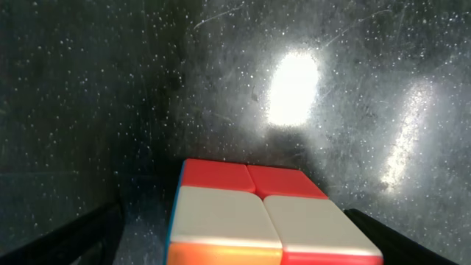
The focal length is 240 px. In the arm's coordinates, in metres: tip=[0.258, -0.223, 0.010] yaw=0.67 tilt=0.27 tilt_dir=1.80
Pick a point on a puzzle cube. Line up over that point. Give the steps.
Puzzle cube: pixel (253, 210)
Spot straight below the gripper: (232, 198)
Error right in the picture ≈ 0.002 m
Error up in the picture ≈ 0.017 m, ignoring height (the point only appears below the landing spot because of the viewpoint)
Picture right, in the arm's axes = (cos(yaw), sin(yaw)) = (cos(0.67), sin(0.67)) = (0.784, 0.621)
Picture up, in the arm's axes = (-sin(yaw), cos(yaw)) = (-0.621, 0.784)
Move = error right × picture right + error up × picture up = 0.002 × (0.784, 0.621) + 0.017 × (-0.621, 0.784) = (-0.009, 0.015) m
Goal = tip + move = (0.258, -0.223) + (-0.009, 0.015) = (0.249, -0.208) m
Length of the move = √((-0.009)² + 0.015²) = 0.017 m
Lined up to begin with (within 0.02 m)? 0.017 < 0.02, so yes
